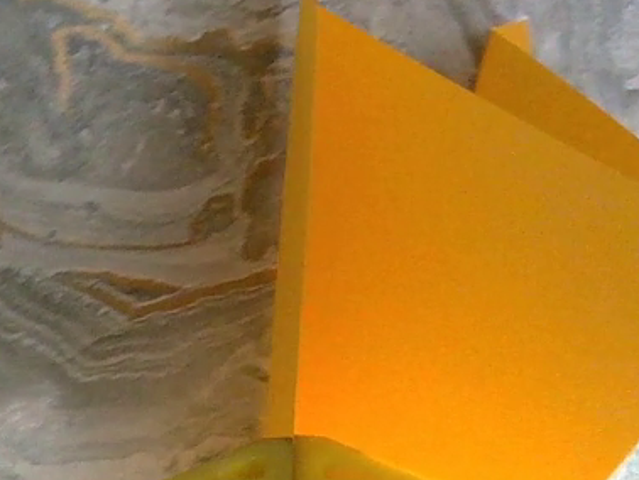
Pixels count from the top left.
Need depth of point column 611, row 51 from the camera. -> Looks like 18.5 centimeters.
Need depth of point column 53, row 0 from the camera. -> Looks like 8.8 centimeters.
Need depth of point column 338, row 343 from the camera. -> Looks like 12.5 centimeters.
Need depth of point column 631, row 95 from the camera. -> Looks like 19.8 centimeters.
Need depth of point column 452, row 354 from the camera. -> Looks like 12.8 centimeters.
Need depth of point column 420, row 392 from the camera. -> Looks like 13.0 centimeters.
